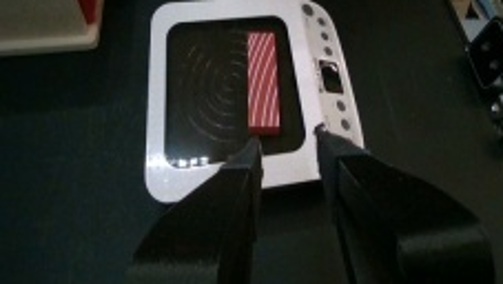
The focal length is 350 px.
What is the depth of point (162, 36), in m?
0.31
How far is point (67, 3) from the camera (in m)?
0.30
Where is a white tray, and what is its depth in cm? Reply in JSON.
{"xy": [173, 143], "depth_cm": 27.0}
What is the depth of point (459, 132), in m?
0.33
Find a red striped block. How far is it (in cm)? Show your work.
Position in the image: (267, 76)
Endpoints: (247, 83), (278, 83)
Size in the image = 278 - 247 = 31 px
Actual size ≈ 2.6 cm
Depth = focal length × actual size / size in the image = 350 × 2.6 / 31 = 29.4 cm
